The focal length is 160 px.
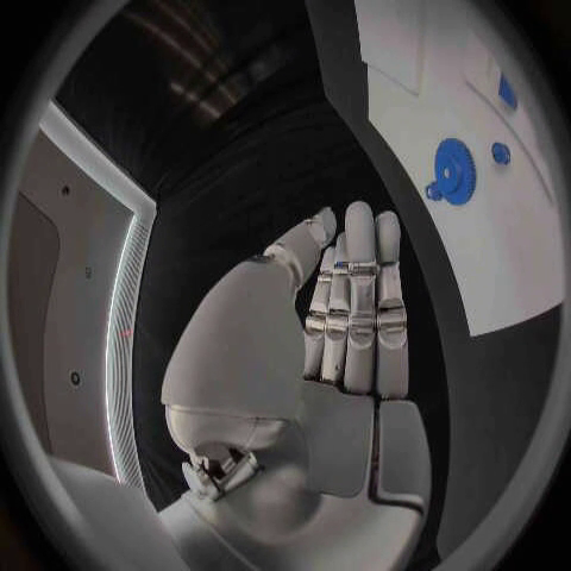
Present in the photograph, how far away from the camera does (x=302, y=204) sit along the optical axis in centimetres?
73.3

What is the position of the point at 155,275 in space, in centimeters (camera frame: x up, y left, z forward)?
(7.7, 115.6, 113.0)

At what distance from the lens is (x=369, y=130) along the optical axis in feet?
0.929

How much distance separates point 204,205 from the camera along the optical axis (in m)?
1.019

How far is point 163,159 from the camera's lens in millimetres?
1065

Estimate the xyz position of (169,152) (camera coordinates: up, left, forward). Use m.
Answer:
(0.953, 1.058, 1.027)

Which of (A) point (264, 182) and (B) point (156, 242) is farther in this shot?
(B) point (156, 242)

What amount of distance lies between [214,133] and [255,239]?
907 mm

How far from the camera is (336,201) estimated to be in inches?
26.64

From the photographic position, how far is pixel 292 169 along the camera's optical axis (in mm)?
798

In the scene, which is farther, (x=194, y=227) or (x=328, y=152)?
(x=194, y=227)

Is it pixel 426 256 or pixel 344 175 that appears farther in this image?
pixel 344 175

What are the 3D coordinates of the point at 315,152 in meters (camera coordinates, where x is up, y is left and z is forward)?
(0.584, -0.149, 0.768)

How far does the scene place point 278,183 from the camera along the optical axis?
0.807 metres

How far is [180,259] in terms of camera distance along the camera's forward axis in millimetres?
1008

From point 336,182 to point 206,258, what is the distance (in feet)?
2.590

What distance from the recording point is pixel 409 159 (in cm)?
19.2

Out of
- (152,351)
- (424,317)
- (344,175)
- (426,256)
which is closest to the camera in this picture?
(426,256)

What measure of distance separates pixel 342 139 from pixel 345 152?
9.5cm

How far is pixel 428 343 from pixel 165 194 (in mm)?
2238

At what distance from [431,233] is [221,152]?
1.425 metres

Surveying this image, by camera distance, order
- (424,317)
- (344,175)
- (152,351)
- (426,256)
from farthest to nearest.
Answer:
(152,351)
(344,175)
(424,317)
(426,256)

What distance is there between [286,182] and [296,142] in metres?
0.263
